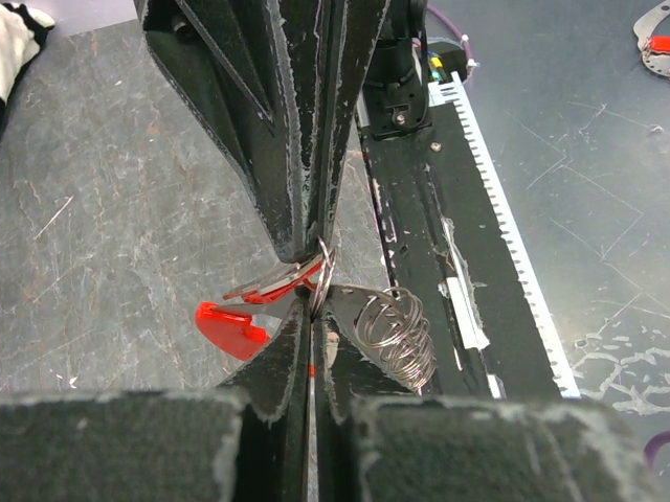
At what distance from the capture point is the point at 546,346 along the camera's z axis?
0.392m

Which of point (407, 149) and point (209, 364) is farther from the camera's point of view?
point (407, 149)

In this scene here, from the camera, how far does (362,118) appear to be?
21.44 inches

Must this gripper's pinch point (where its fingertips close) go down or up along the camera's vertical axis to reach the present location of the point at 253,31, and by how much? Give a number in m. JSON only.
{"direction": "up", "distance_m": 0.072}

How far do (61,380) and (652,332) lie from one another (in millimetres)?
550

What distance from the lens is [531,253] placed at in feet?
1.425

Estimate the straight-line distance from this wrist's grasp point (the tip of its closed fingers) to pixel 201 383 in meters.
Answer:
0.317

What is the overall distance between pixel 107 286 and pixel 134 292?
3.6 cm

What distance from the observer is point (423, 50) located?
541 millimetres

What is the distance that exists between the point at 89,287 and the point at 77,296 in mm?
15

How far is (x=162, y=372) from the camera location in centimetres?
43.2

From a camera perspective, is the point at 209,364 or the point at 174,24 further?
the point at 209,364

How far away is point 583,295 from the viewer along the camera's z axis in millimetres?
409

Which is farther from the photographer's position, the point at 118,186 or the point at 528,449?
the point at 118,186

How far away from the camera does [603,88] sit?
20.18 inches

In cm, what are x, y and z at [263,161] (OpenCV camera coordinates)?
(-2.0, -2.4, 12.2)

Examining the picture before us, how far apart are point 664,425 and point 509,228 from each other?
201mm

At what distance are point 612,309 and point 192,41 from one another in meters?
0.407

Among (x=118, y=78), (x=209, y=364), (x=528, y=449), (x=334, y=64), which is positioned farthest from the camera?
(x=118, y=78)

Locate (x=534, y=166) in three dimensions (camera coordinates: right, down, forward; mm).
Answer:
(207, -88, 479)

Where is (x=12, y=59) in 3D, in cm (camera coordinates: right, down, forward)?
(-48.4, -28.8, 65.3)

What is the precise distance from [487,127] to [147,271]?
0.410m

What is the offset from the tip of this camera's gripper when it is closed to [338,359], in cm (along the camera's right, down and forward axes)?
(0.8, 0.4, -5.4)

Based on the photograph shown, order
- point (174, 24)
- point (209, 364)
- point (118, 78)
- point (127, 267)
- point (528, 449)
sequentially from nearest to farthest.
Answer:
point (528, 449), point (174, 24), point (209, 364), point (127, 267), point (118, 78)

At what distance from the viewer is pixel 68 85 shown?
0.666 metres

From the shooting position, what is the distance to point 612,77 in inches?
20.35

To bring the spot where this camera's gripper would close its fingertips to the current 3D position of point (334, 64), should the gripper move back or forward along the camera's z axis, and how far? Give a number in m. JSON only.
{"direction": "back", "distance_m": 0.047}
